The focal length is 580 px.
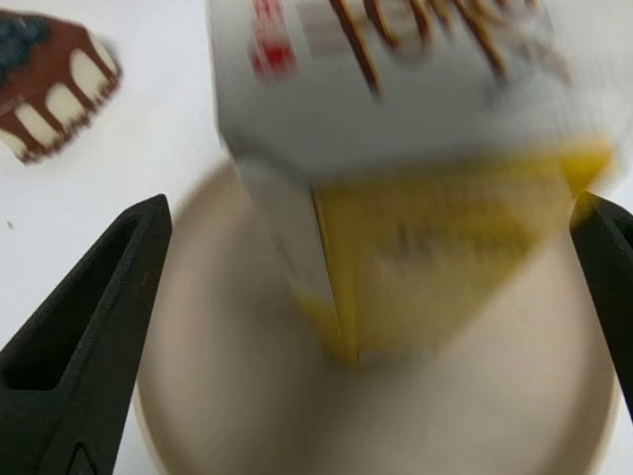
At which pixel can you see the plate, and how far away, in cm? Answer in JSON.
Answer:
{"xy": [243, 414], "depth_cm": 27.5}

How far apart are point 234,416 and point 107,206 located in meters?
0.135

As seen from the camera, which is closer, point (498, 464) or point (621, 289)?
point (621, 289)

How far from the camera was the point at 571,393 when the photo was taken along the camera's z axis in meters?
0.263

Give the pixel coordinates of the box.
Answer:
[430, 91]

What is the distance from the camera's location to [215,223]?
30.1cm

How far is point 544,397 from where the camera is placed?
269mm

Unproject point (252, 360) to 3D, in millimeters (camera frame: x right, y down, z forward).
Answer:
(-31, 60, 284)

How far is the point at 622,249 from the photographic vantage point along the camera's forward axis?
0.363 ft

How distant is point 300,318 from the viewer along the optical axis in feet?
0.954

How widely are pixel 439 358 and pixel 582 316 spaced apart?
0.231ft

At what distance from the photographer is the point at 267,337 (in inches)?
11.32

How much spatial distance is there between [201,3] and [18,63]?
12.4 cm

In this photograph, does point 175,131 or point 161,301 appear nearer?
point 161,301

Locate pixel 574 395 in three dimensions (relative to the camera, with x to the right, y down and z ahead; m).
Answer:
(0.116, 0.072, 0.261)

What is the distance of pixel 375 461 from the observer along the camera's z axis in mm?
267

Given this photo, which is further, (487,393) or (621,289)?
(487,393)

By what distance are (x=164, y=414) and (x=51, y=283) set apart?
0.098 metres

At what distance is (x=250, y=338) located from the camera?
288mm
